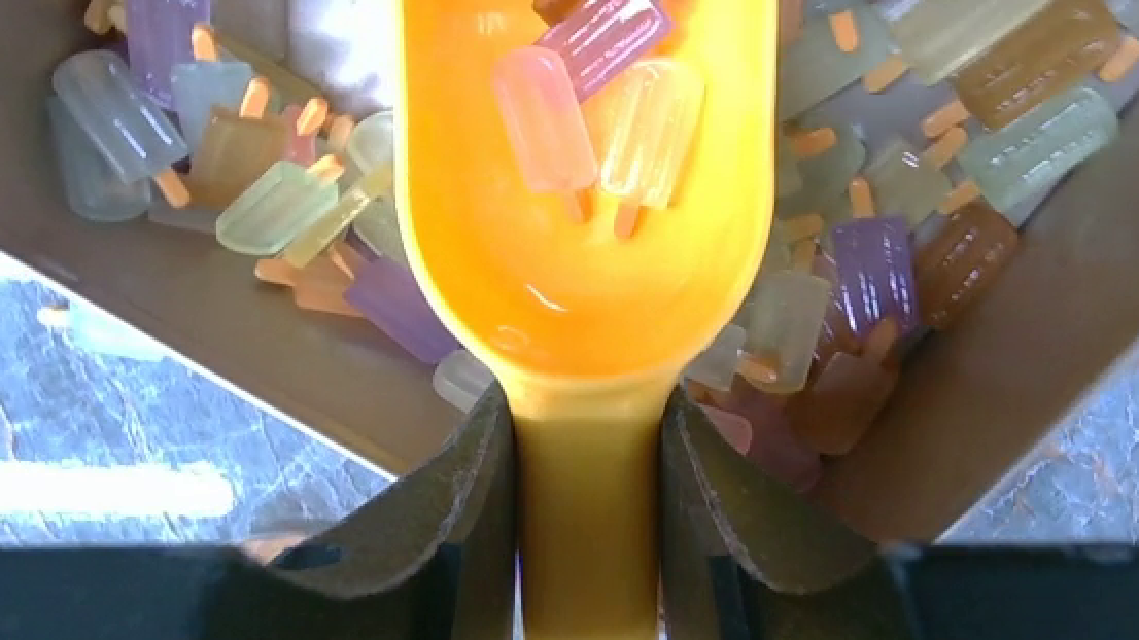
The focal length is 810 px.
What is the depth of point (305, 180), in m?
0.180
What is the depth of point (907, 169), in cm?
16.3
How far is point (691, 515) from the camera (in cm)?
9.3
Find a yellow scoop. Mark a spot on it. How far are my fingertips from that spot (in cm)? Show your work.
Where the fingertips would meet: at (591, 406), depth ~ 14.9 cm
Yellow scoop: at (590, 322), depth ~ 13.0 cm
Ahead = object depth - fingertip depth = 13.0 - 14.9 = -1.9 cm
Right of the fingertips ~ 0.0 cm
Down from the fingertips ~ -1.6 cm
Total distance = sqrt(ahead**2 + right**2 + down**2) = sqrt((-1.9)**2 + 0.0**2 + (-1.6)**2) = 2.5 cm
